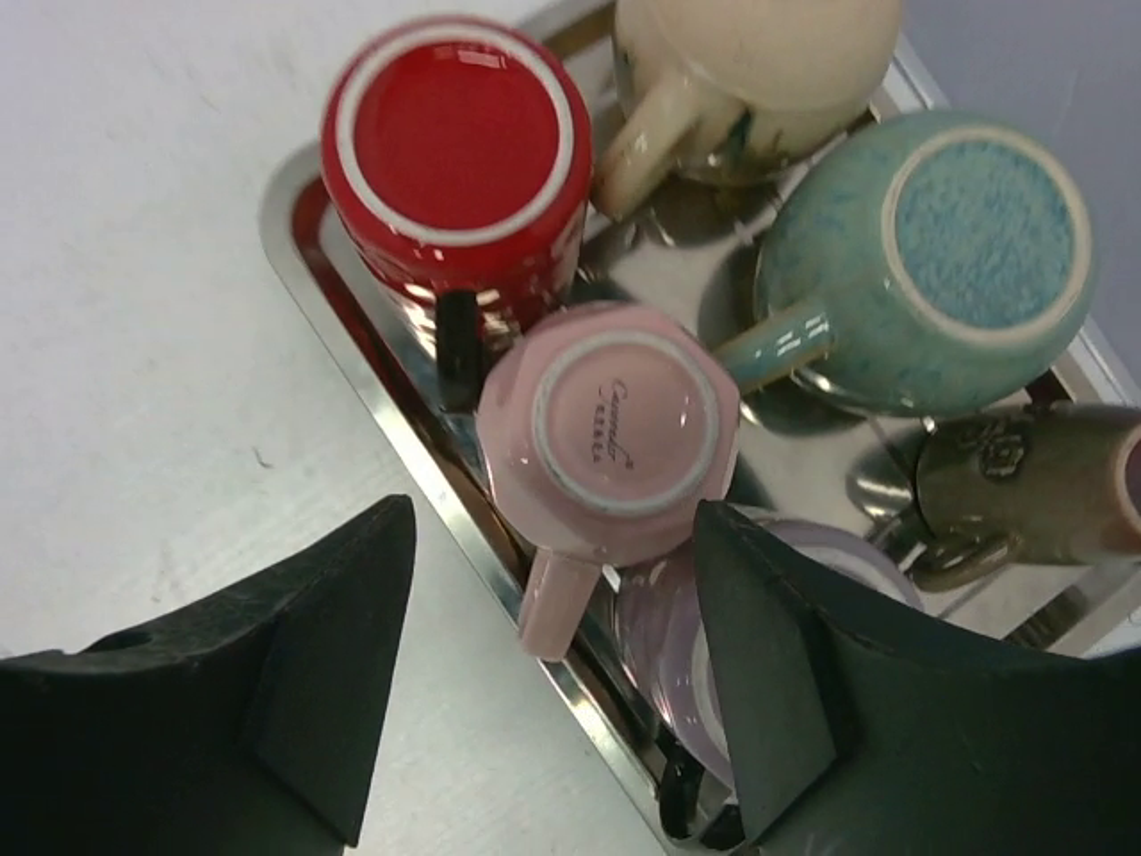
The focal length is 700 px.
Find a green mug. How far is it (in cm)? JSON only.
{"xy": [924, 284], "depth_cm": 21.7}
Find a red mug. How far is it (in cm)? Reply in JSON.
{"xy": [457, 123], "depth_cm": 20.9}
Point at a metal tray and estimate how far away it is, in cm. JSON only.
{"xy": [833, 468], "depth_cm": 29.7}
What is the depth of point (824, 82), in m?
0.232
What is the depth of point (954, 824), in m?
0.058
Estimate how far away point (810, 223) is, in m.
0.232
